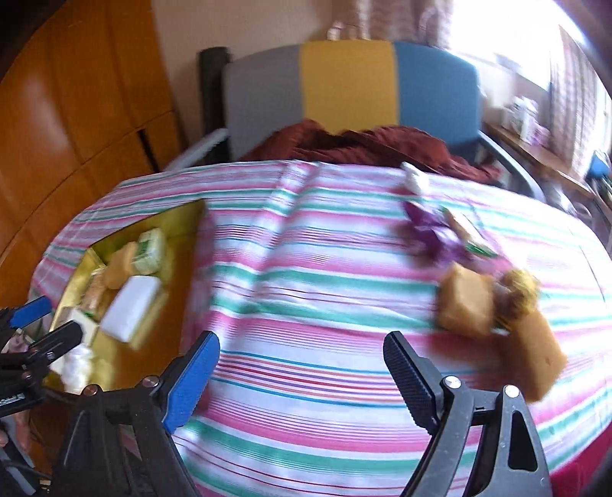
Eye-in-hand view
viewer distance to the surface at x=321, y=170 = 43.5 cm
est. distance the surface at x=258, y=270 to the surface at x=287, y=87 = 88.5 cm
camera depth of the surface at x=235, y=299 = 25.8 cm
larger camera distance the surface at x=287, y=87 or the surface at x=258, y=270 = the surface at x=287, y=87
the surface at x=252, y=275 camera depth = 28.3 cm
distance from camera to the surface at x=220, y=255 = 30.1 cm
